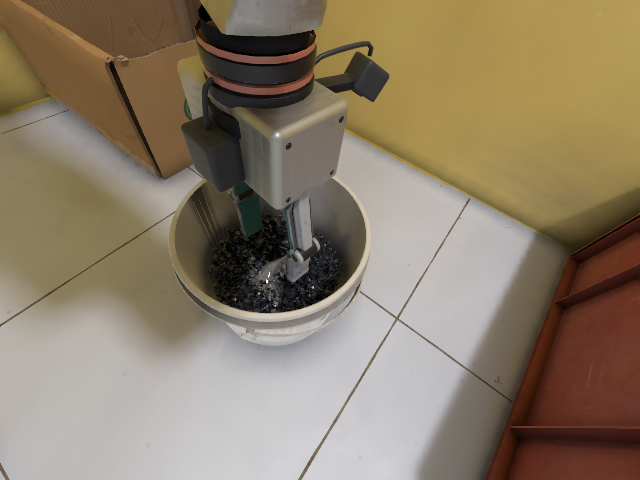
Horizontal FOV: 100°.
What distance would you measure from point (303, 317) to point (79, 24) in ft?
2.62

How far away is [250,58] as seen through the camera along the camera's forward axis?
0.415ft

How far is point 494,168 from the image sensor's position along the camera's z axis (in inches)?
20.19

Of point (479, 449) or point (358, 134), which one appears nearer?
point (479, 449)

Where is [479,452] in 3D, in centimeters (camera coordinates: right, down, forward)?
(19.0, 25.3, 32.3)

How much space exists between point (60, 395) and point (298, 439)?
0.911 ft

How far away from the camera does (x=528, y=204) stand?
516 millimetres

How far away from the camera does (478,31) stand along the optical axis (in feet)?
1.33

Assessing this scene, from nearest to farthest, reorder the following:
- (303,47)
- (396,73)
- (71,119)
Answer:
(303,47)
(396,73)
(71,119)

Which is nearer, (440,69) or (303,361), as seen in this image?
(303,361)

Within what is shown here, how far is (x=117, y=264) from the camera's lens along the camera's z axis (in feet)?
1.34

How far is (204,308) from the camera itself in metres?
0.24

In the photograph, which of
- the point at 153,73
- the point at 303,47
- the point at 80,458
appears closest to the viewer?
the point at 303,47

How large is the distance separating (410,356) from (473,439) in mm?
111

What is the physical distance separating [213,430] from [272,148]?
32.7 cm

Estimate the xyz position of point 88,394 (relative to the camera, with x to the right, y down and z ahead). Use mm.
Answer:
(-268, 179, 315)

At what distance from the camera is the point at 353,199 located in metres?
0.32

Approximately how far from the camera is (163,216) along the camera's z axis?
465 mm

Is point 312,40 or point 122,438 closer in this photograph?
point 312,40

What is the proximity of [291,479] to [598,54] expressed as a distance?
633mm

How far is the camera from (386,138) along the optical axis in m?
0.61

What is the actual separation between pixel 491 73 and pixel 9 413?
771 mm

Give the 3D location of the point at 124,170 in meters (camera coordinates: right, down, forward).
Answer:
(-0.370, -0.132, 0.515)
